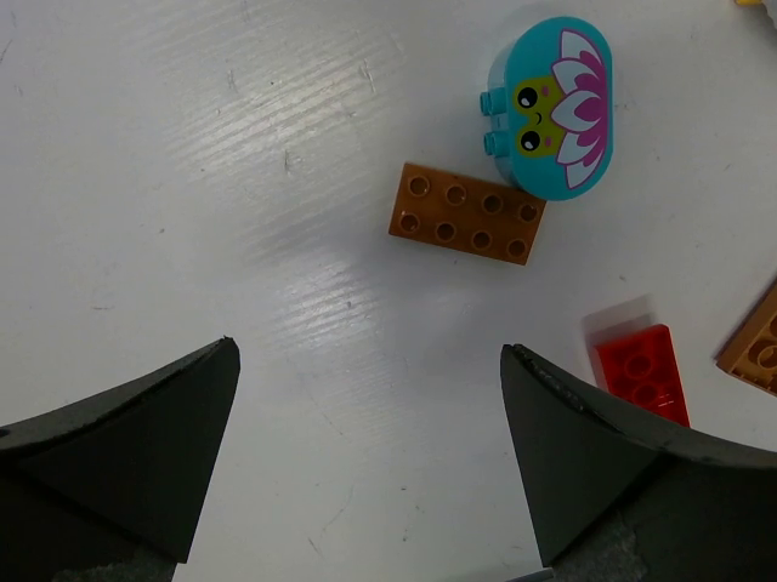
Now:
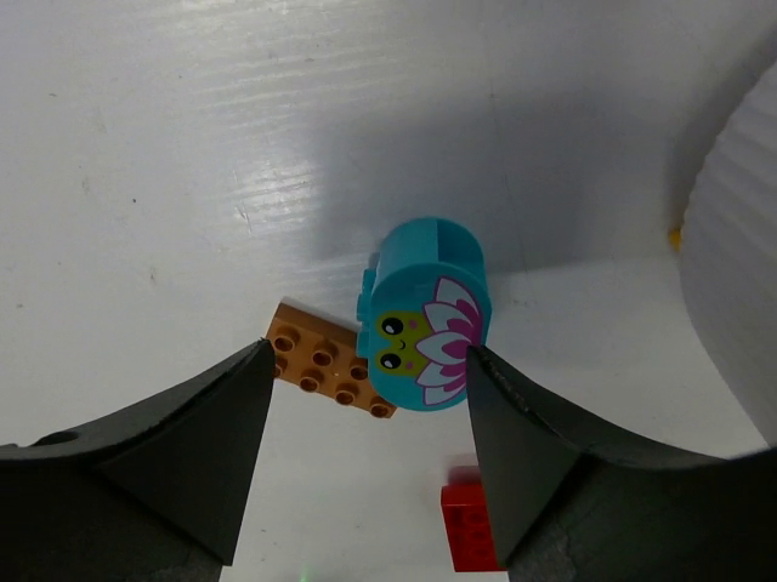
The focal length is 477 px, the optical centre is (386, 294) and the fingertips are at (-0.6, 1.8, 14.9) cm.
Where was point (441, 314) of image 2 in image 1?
[569, 72]
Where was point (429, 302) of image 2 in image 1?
[556, 61]
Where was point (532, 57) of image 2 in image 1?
out of view
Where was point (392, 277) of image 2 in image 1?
[520, 41]
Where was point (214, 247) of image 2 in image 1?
[342, 115]
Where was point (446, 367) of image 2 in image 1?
[581, 136]
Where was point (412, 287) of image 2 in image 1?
[539, 49]
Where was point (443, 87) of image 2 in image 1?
out of view
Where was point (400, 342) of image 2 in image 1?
[536, 115]
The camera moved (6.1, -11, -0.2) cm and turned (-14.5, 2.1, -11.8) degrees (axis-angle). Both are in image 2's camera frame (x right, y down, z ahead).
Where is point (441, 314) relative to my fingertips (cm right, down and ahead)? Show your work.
Same point in image 1: (569, 72)
Lens distortion: small
Without the rotation = (569, 72) rotated by (14.5, -2.1, 11.8) degrees = (637, -42)
Disparity in y = -42 − 314 = -356 px
Pixels from centre = -42 − 294 = -336 px
Depth = (focal length × move down − pixels from centre × move ahead) ÷ disparity = (477 × (-11) − (-336) × (-0.2)) ÷ (-356) = (-5247 − 67.2) ÷ (-356) = -5314.2 ÷ (-356) = 14.9 cm
Right of the camera = (x − centre x) × depth ÷ focal length = (441 − 386) × 14.9 ÷ 477 = 1.7 cm
Down from the camera = (y − centre y) × depth ÷ focal length = (314 − 294) × 14.9 ÷ 477 = 0.6 cm
Offset = (right, down, depth) − fingertips = (1.7, 0.6, 14.9) − (-0.6, 1.8, 14.9) = (2.3, -1.2, 0.0) cm
Between the fingers? maybe
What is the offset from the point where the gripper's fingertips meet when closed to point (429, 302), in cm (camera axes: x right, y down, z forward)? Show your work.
Same point in image 1: (556, 61)
Lens distortion: small
Without the rotation = (556, 61) rotated by (14.5, -2.1, 11.8) degrees = (627, -59)
Disparity in y = -59 − 302 = -361 px
Pixels from centre = -59 − 294 = -353 px
Depth = (focal length × move down − pixels from centre × move ahead) ÷ disparity = (477 × (-11) − (-353) × (-0.2)) ÷ (-361) = (-5247 − 70.6) ÷ (-361) = -5317.6 ÷ (-361) = 14.7 cm
Right of the camera = (x − centre x) × depth ÷ focal length = (429 − 386) × 14.7 ÷ 477 = 1.3 cm
Down from the camera = (y − centre y) × depth ÷ focal length = (302 − 294) × 14.7 ÷ 477 = 0.2 cm
Offset = (right, down, depth) − fingertips = (1.3, 0.2, 14.7) − (-0.6, 1.8, 14.9) = (1.9, -1.6, -0.2) cm
Between the fingers? maybe
